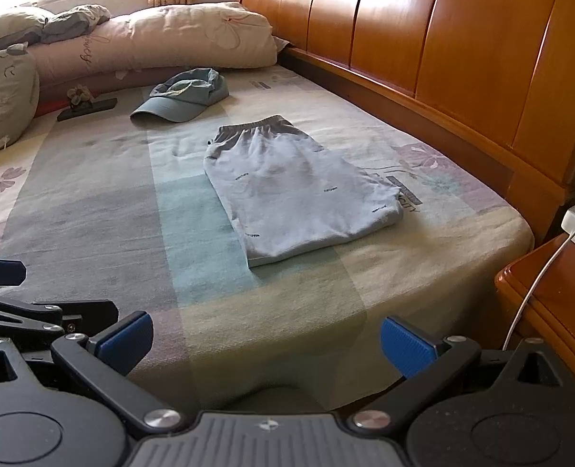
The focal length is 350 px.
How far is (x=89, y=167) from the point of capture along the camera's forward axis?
53.6cm

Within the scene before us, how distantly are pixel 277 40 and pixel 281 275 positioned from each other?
3.326 feet

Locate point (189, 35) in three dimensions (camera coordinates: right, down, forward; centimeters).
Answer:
(-28.3, -58.7, 90.7)

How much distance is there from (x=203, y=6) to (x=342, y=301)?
1.108m

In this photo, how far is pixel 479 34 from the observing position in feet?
1.577

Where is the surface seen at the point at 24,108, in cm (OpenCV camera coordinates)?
(-63.8, -30.8, 64.9)

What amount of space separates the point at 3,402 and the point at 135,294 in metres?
0.299

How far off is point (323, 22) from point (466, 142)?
62.2 cm

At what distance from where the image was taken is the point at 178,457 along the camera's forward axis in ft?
0.150

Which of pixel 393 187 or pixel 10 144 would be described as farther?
pixel 10 144

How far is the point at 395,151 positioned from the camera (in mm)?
607

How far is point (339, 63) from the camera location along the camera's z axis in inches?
35.10

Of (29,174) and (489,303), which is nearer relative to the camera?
(489,303)

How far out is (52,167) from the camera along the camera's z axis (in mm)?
533

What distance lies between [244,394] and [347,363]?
0.113 meters

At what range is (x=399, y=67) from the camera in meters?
0.690

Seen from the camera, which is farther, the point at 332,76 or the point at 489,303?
the point at 332,76

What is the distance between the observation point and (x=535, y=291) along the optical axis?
30.9 cm

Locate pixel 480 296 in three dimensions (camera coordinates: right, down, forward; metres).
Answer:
(0.254, 0.081, 0.410)

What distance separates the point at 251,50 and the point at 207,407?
39.20 inches

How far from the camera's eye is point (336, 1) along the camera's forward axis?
0.850 metres

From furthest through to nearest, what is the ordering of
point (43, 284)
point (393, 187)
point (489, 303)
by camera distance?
point (393, 187) → point (489, 303) → point (43, 284)

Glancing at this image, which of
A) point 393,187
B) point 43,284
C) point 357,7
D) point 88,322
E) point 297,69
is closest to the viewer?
point 88,322
